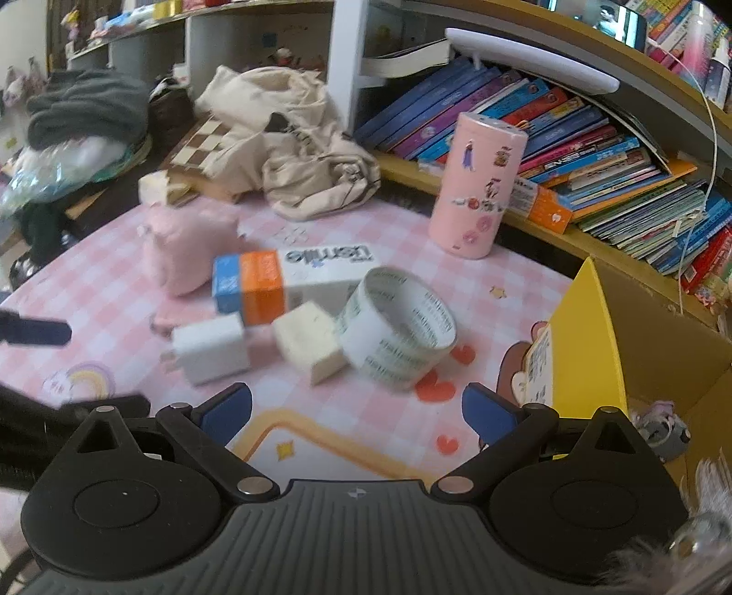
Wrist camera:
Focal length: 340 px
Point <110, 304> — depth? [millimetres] 280 millimetres
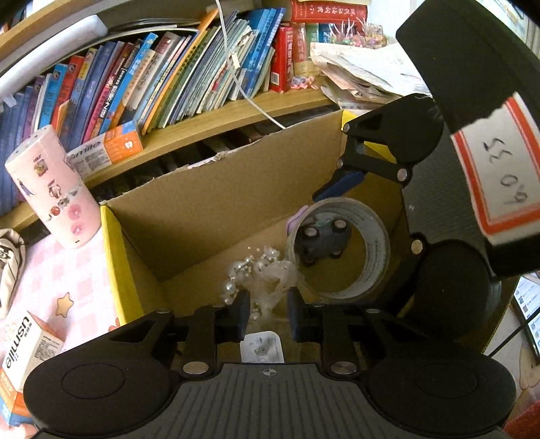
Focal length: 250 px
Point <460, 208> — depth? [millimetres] 88 millimetres
